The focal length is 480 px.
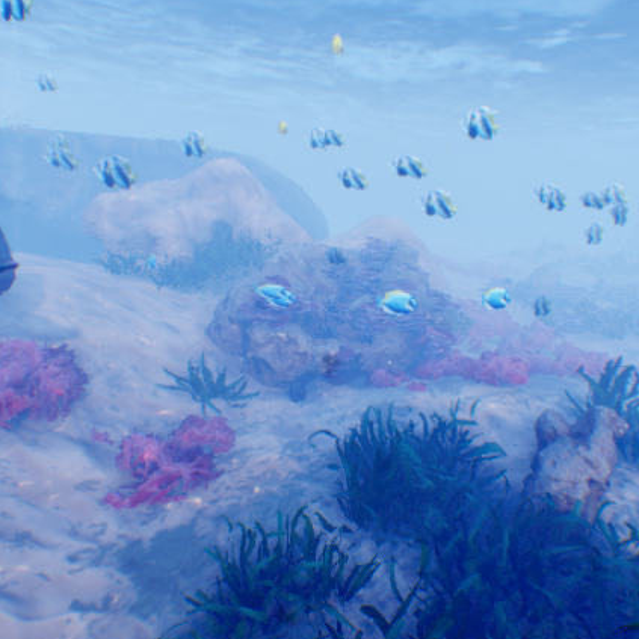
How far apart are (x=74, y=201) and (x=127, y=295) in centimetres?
1158

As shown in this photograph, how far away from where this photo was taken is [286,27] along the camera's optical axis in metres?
23.8

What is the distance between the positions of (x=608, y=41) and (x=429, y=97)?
705 inches

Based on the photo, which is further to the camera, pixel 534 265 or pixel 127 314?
pixel 534 265

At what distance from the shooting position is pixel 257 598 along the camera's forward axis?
576cm

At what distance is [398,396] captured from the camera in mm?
11397

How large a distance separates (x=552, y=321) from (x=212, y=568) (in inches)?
772

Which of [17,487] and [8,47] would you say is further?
[8,47]

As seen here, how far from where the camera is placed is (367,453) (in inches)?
357

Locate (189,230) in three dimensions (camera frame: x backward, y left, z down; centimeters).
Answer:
(-1855, 499, -347)

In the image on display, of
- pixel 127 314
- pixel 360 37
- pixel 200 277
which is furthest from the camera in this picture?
pixel 360 37

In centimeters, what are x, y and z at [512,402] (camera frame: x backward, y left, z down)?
(-1042, -416, 176)

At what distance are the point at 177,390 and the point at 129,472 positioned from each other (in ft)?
10.6

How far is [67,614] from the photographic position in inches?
224

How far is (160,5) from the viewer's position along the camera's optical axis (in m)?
22.3

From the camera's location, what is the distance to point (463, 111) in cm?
4250

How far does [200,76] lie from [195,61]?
5.52 metres

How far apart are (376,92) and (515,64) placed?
1405 centimetres

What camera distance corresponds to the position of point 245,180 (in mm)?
20945

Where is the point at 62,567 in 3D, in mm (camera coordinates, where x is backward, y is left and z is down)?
(-6252, 3219, 3094)

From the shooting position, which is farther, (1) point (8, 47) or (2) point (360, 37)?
(1) point (8, 47)

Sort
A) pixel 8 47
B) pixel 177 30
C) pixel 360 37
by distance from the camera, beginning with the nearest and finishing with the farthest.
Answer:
pixel 360 37
pixel 177 30
pixel 8 47

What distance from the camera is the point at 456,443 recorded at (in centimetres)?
824
